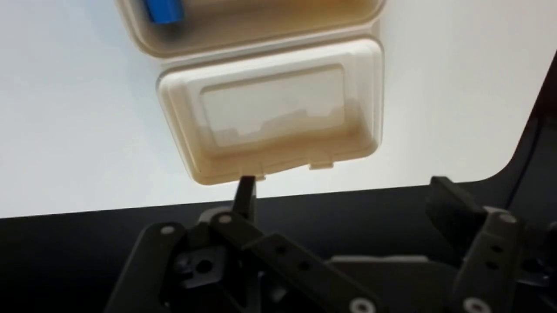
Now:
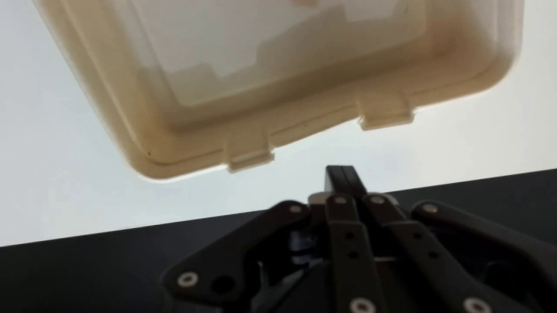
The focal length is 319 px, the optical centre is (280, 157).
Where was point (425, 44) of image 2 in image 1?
[344, 128]
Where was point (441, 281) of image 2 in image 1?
on the gripper
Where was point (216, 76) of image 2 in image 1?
[238, 134]
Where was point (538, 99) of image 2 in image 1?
[397, 155]
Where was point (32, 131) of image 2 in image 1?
[129, 151]
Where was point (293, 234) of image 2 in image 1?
on the gripper
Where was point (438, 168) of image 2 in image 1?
[347, 184]
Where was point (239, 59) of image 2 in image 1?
[252, 127]
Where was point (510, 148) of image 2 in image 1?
[383, 177]
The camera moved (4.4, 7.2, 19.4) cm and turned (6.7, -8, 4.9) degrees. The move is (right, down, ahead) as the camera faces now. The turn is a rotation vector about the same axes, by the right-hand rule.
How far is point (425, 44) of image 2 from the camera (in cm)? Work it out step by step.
In image 1: (344, 128)
Lens distortion: small
With the camera's turn undone = (344, 128) rotated by (-6.7, 8, -4.9) degrees = (390, 158)
Shift in y = 158 − 44 = 114 px
Pixels from centre = 158 − 157 = 1 px
Depth = (focal length × move down − pixels from centre × move ahead) ÷ shift = (319 × 7.2 − 1 × 19.4) ÷ 114 = (2296.8 − 19.4) ÷ 114 = 2277.4 ÷ 114 = 20.0 cm
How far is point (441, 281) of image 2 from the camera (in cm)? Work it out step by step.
In image 1: it moves with the camera, so can't triangulate
Depth by eye ≈ 7.6 cm
